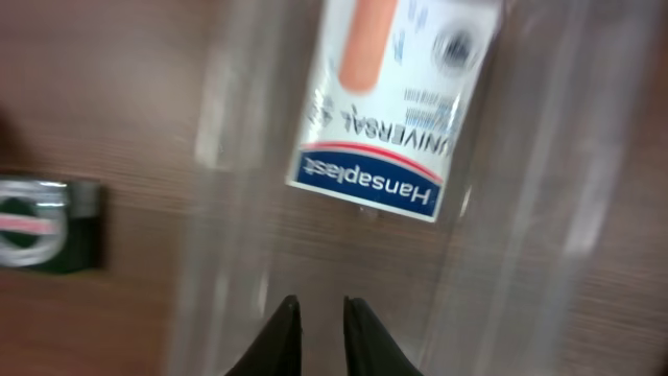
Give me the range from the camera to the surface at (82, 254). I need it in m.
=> 0.228
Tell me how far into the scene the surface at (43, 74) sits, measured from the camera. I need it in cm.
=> 22.9
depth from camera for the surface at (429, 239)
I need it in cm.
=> 21.2
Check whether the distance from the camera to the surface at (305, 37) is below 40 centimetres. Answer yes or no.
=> Yes
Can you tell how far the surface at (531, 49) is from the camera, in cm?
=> 19.7
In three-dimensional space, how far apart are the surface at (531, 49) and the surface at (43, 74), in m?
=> 0.316
